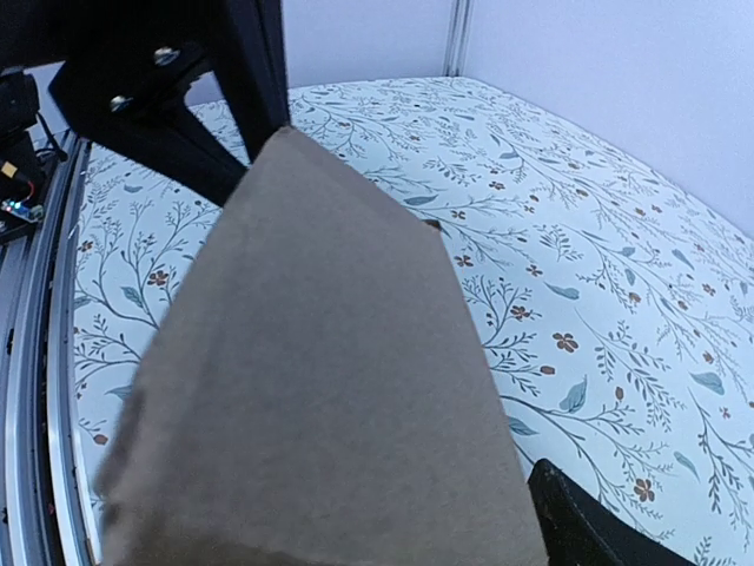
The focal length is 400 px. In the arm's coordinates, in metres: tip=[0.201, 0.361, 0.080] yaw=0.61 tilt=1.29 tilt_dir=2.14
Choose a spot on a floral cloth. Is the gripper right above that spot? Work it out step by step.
Floral cloth: at (606, 282)
Where the gripper would land: (359, 543)
Error right in the picture ≈ 0.188 m
Error up in the picture ≈ 0.175 m
Picture right, in the arm's axes = (cos(yaw), sin(yaw)) = (cos(0.61), sin(0.61)) = (0.820, 0.573)
Picture up, in the arm's axes = (-sin(yaw), cos(yaw)) = (-0.573, 0.820)
Move = error right × picture right + error up × picture up = 0.188 × (0.820, 0.573) + 0.175 × (-0.573, 0.820) = (0.054, 0.251) m
New position = tip + move = (0.201, 0.361) + (0.054, 0.251) = (0.255, 0.612) m
Length of the move = √(0.054² + 0.251²) = 0.257 m
Lined up (within 0.02 m)? 0.257 ≥ 0.02, so no
